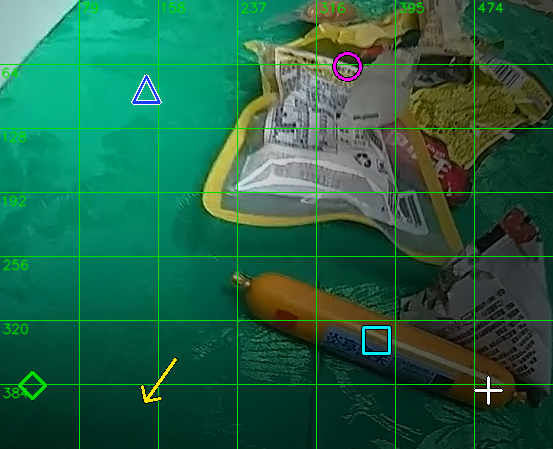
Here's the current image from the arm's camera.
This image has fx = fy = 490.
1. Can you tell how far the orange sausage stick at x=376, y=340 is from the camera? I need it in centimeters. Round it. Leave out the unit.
14
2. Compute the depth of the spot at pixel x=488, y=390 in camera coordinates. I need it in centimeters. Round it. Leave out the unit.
14
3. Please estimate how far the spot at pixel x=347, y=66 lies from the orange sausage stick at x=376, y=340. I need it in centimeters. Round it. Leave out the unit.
16
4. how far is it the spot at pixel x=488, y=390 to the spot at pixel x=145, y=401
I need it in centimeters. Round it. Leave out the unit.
11
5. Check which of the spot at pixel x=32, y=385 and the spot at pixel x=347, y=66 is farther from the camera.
spot at pixel x=347, y=66
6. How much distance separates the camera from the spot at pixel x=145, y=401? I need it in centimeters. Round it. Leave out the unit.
13
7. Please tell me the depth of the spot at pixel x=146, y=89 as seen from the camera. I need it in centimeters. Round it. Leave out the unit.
25
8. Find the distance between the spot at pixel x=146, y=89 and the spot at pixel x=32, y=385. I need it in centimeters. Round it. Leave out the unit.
17
